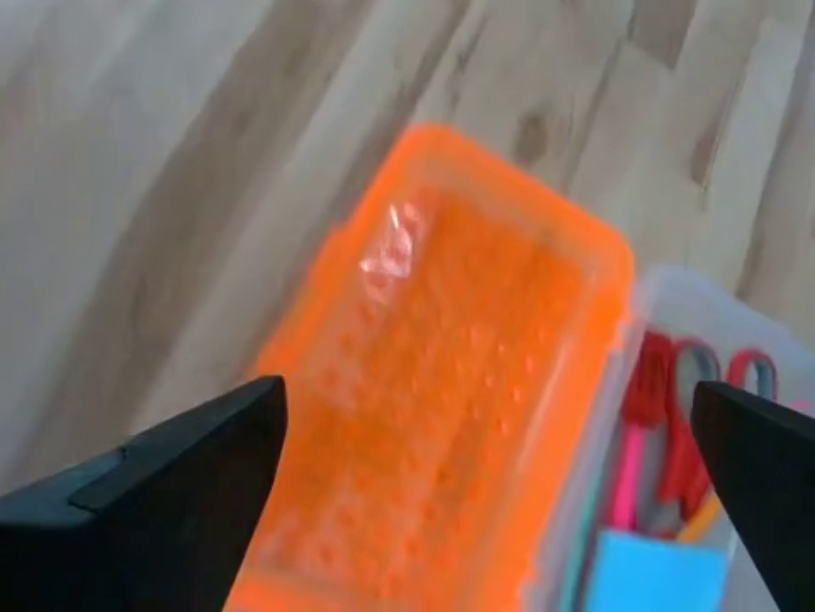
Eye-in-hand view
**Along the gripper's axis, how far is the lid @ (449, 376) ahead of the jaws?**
14.5 cm

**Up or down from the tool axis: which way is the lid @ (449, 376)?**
Down

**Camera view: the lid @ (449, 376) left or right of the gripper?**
Left

